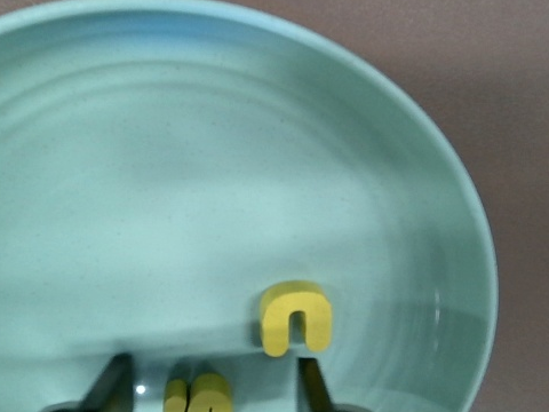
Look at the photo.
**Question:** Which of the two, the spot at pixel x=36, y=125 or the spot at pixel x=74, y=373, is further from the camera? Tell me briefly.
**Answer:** The spot at pixel x=74, y=373, it's more distant.

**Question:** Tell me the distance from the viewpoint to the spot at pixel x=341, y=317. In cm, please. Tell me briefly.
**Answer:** About 15.1 centimetres from the camera.

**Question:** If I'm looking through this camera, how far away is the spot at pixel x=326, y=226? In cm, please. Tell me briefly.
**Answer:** 14.0 centimetres or so.

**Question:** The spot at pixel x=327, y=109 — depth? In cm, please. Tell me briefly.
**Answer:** 12.2 centimetres, roughly.

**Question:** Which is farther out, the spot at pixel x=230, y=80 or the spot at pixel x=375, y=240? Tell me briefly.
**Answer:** It's the spot at pixel x=375, y=240.

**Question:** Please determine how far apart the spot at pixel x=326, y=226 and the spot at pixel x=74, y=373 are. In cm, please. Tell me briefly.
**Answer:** Just about 10.0 centimetres.

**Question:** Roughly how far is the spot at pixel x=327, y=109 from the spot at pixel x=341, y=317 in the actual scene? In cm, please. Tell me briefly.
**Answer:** Straight line: 7.1 centimetres.

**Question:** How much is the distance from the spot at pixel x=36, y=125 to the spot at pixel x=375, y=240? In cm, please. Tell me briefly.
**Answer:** About 10.5 centimetres apart.

